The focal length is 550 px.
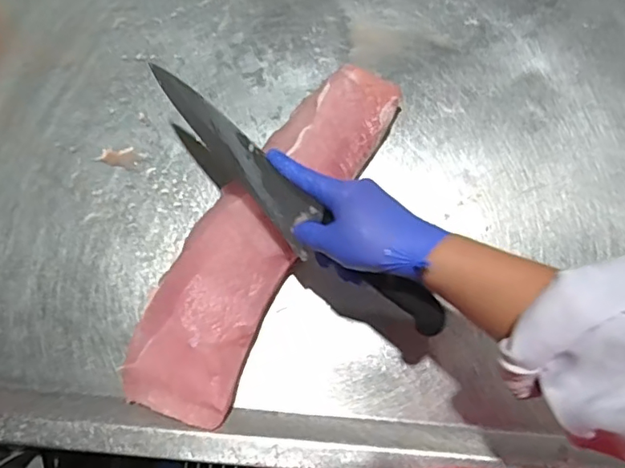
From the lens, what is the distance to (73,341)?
0.560 m

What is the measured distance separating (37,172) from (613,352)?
57.9 centimetres

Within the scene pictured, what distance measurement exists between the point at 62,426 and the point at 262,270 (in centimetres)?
24.1

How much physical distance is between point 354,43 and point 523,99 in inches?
8.07

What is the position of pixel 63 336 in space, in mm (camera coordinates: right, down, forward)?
(-256, 106, 561)

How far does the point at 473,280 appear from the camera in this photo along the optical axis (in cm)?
39.4

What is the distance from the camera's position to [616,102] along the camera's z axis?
24.31 inches

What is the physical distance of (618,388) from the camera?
0.340 metres

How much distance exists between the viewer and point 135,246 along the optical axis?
58.3 centimetres

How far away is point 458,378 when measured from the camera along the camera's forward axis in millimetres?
558

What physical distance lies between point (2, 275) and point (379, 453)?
0.432m

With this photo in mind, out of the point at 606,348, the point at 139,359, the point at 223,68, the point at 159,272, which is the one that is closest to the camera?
the point at 606,348

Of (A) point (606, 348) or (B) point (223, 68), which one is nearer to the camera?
(A) point (606, 348)

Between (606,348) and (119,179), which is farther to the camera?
(119,179)

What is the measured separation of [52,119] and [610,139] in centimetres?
63.2

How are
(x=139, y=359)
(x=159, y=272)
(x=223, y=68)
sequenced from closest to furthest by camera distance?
1. (x=139, y=359)
2. (x=159, y=272)
3. (x=223, y=68)

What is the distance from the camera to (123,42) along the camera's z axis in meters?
0.642

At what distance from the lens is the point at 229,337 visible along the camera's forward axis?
51.7 cm

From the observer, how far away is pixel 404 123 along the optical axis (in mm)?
615

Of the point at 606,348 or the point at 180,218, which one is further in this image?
the point at 180,218

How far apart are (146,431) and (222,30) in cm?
44.8

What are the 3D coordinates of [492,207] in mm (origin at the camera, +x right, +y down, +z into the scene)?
(195, -28, 590)

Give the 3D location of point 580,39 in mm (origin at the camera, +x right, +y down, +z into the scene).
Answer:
(311, -226, 632)
